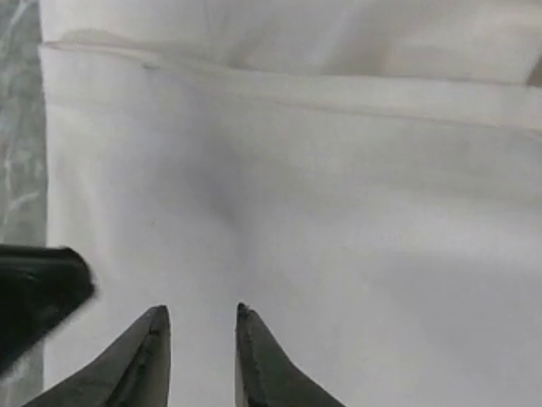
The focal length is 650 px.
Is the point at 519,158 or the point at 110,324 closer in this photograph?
the point at 519,158

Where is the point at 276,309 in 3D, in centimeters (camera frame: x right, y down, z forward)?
(0.2, 4.2, 25.6)

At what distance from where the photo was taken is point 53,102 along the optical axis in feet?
0.983

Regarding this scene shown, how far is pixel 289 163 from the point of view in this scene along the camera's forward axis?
0.785ft

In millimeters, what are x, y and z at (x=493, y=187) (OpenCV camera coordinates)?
(68, -5, 203)

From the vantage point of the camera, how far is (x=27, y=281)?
165 millimetres

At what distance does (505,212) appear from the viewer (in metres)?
0.203

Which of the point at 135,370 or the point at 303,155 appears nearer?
the point at 135,370

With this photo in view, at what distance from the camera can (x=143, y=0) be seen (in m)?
0.259

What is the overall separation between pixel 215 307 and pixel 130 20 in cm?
12.4

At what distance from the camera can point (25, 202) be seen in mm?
327

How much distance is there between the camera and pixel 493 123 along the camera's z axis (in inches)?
7.86

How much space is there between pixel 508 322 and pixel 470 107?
0.227ft

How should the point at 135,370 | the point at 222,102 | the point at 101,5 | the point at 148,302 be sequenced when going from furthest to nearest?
the point at 148,302
the point at 101,5
the point at 222,102
the point at 135,370

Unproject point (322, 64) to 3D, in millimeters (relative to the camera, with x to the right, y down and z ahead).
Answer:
(17, -47, 225)

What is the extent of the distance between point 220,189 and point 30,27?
4.96 inches

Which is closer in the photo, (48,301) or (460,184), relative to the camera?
(48,301)

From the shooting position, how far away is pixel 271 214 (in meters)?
0.248

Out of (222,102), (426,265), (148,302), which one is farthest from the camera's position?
(148,302)

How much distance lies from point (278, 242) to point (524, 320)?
91 millimetres

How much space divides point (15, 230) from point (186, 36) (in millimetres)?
156

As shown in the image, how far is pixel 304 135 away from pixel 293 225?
34 millimetres

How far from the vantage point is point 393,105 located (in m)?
0.215
